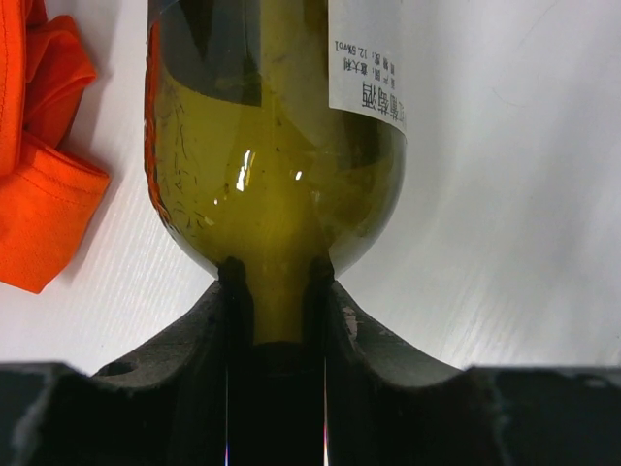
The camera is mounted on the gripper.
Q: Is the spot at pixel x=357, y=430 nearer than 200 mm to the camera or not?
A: yes
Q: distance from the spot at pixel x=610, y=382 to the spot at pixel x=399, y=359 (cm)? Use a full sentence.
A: The vector from the spot at pixel x=610, y=382 to the spot at pixel x=399, y=359 has a length of 4.6 cm.
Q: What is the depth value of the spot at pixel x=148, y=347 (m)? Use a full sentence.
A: From where the picture was taken, the spot at pixel x=148, y=347 is about 0.085 m away.
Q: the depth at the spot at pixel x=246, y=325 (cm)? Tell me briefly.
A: The depth of the spot at pixel x=246, y=325 is 11.2 cm.
